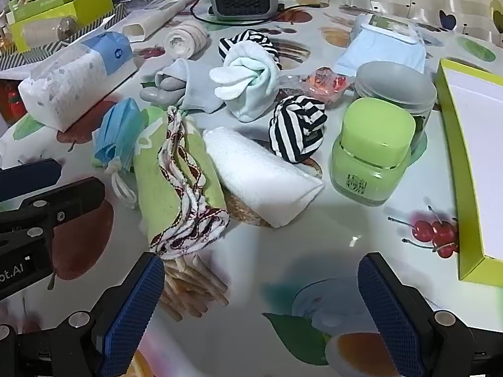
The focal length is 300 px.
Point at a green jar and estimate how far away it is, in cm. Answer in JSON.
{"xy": [370, 153], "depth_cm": 17.5}
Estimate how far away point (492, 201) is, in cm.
20.0
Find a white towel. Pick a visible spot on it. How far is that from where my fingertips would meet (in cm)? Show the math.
Where the fingertips would meet: at (260, 261), depth ≈ 12.9 cm
White towel: at (269, 184), depth ≈ 20.3 cm
Ahead = object depth - fingertip depth = 20.3 - 12.9 = 7.4 cm
Right of the fingertips ≈ 0.7 cm
Down from the fingertips ≈ -3.2 cm
Total distance = √(ahead² + right² + down²) = √(7.4² + 0.7² + (-3.2)²) = 8.1 cm
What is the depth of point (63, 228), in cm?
20.8
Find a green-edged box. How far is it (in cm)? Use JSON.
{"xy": [498, 184], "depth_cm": 21.0}
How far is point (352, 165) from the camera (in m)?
0.189
